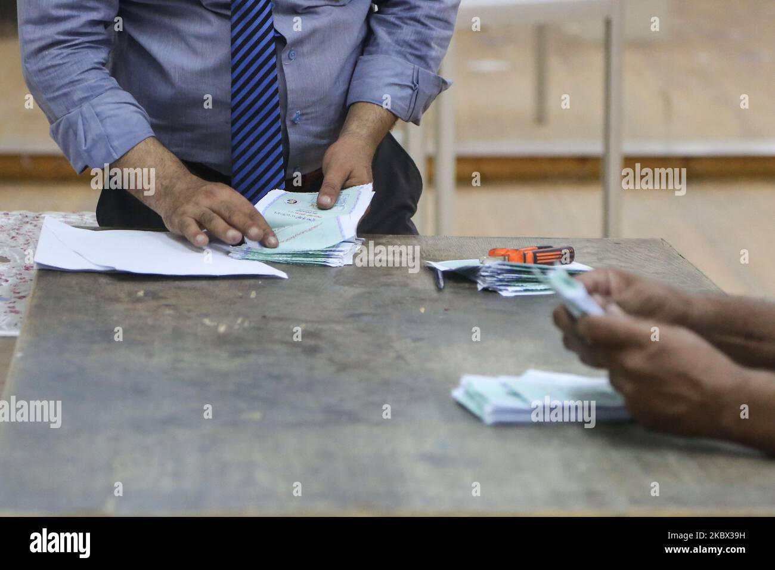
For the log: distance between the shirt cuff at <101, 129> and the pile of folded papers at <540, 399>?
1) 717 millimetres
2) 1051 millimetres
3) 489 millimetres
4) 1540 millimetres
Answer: 1)
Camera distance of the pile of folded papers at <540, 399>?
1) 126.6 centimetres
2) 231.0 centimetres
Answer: 1)
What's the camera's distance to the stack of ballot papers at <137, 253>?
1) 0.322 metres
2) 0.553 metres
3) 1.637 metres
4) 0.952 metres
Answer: 3)
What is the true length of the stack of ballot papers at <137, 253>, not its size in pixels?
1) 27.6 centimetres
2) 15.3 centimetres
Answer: 1)
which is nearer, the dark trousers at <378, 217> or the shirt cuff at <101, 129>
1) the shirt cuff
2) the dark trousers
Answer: 1)
